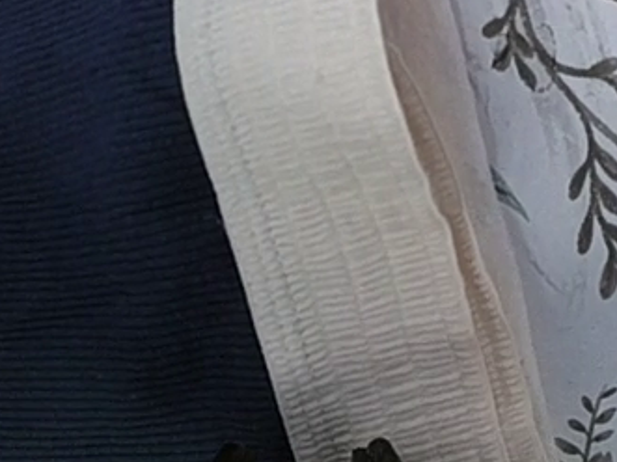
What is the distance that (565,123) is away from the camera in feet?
0.33

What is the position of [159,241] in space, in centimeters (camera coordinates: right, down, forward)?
(-2.7, 0.2, 11.3)

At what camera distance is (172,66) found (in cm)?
10.6

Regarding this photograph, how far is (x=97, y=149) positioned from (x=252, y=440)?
61mm

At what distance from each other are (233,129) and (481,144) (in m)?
0.04

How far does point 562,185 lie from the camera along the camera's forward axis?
0.10 metres

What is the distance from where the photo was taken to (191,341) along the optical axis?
0.373 ft

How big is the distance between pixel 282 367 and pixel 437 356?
0.083ft

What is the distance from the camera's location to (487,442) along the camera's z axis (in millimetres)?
97

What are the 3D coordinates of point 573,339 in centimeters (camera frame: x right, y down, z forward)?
(4.5, 2.0, 10.1)

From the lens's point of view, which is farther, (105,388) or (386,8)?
(105,388)

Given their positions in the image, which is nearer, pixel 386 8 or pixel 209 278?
pixel 386 8

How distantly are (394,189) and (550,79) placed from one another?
0.114 ft

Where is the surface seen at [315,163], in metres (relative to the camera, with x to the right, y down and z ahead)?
(0.001, -0.010, 0.096)

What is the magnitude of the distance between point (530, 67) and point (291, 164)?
0.04 metres

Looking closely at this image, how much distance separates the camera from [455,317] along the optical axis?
94mm

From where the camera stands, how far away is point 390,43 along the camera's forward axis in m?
0.09

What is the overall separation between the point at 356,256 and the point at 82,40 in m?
0.07

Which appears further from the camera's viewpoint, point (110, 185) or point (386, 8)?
point (110, 185)

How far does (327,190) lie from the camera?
0.317ft

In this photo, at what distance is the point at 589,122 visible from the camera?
0.10 m
